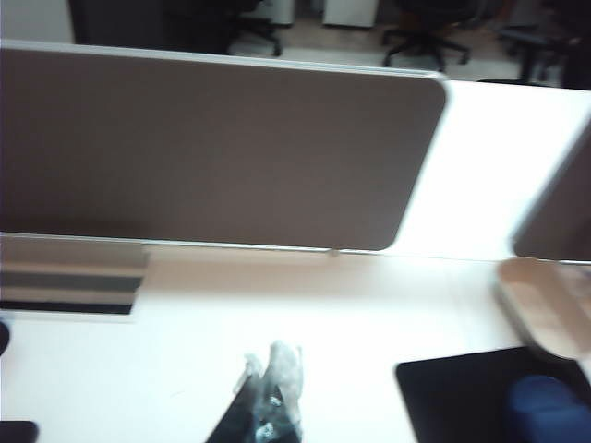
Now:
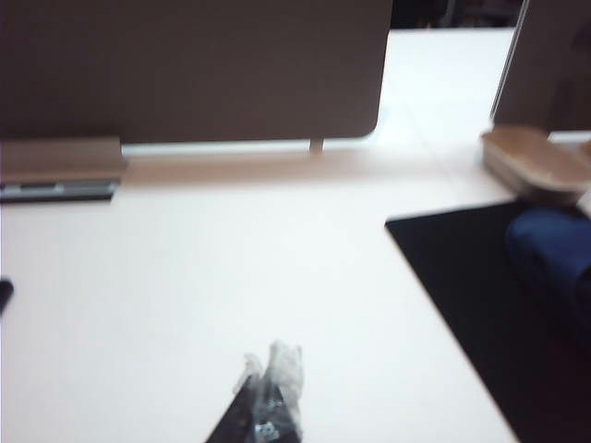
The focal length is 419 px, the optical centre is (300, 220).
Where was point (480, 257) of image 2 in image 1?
[480, 423]
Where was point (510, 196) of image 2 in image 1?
[516, 341]
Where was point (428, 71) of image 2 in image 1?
[450, 147]
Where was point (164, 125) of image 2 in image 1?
[190, 227]
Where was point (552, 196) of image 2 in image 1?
[555, 357]
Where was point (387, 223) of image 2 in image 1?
[396, 366]
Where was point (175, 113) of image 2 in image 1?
[202, 219]
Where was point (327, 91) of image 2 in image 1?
[352, 214]
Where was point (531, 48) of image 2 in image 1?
[558, 200]
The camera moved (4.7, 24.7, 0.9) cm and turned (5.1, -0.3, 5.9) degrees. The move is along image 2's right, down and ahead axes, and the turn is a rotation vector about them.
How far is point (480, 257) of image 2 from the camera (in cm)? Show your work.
Match in image 1: (480, 423)
Lens distortion: small
Without the rotation = (480, 423) rotated by (-5.1, 0.3, -5.9) degrees = (514, 451)
Parallax in y = 451 - 257 = 194 px
Pixels from centre = 451 - 220 = 231 px
Depth = (focal length * move down - pixels from centre * move ahead) / parallax = (419 * 24.7 - 231 * 0.9) / 194 = (10349.3 - 207.9) / 194 = 10141.4 / 194 = 52.3 cm
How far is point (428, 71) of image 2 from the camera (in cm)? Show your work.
Match in image 1: (450, 147)
Lens distortion: small
Without the rotation = (450, 147) rotated by (-5.1, 0.3, -5.9) degrees = (444, 170)
Parallax in y = 170 - 71 = 99 px
Pixels from centre = 170 - 220 = -50 px
Depth = (focal length * move down - pixels from centre * move ahead) / parallax = (419 * 24.7 - (-50) * 0.9) / 99 = (10349.3 - (-45)) / 99 = 10394.3 / 99 = 105.0 cm
